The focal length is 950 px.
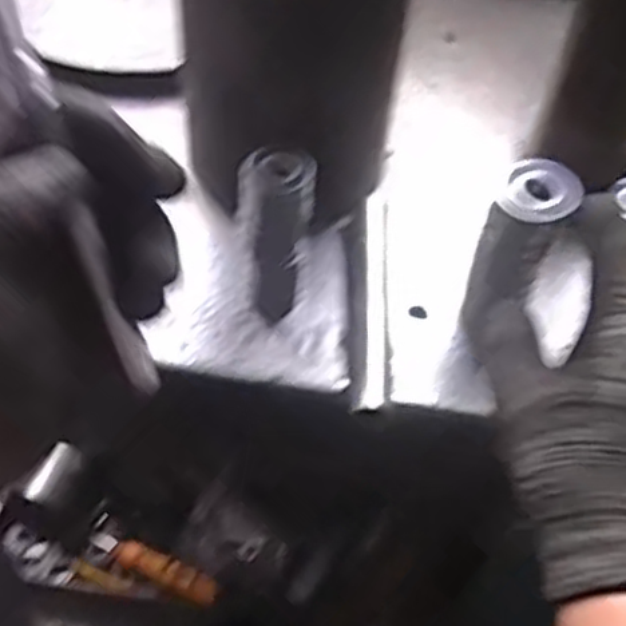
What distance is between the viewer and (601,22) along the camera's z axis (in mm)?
512

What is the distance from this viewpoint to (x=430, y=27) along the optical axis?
72.0 cm

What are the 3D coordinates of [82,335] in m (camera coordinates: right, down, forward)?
(-0.084, 0.008, 0.343)

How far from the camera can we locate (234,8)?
1.525 feet

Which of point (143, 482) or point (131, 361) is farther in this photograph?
point (143, 482)

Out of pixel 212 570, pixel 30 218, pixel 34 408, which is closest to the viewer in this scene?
pixel 30 218

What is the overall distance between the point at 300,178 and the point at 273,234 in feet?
0.14

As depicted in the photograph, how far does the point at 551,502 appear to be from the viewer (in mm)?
397

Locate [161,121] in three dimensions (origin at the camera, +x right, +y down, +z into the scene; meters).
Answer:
(-0.106, -0.134, 0.659)

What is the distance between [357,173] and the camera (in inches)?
23.90

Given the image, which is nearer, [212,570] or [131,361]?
[131,361]

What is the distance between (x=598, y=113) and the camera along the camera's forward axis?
546 mm

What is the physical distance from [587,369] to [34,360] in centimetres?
22.7

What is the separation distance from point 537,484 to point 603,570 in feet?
0.14

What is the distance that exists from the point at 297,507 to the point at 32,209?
60.2 cm

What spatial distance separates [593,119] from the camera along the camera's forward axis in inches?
21.59

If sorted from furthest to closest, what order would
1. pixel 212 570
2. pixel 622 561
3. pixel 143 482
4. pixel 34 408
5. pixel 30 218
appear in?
pixel 143 482 > pixel 212 570 > pixel 622 561 > pixel 34 408 > pixel 30 218

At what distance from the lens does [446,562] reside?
86.6 centimetres

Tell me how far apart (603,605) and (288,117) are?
318 millimetres

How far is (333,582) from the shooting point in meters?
0.87

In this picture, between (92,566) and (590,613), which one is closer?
(590,613)

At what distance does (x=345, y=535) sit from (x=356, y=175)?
39.3cm

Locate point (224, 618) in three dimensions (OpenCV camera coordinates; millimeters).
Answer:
(-80, 275, 851)
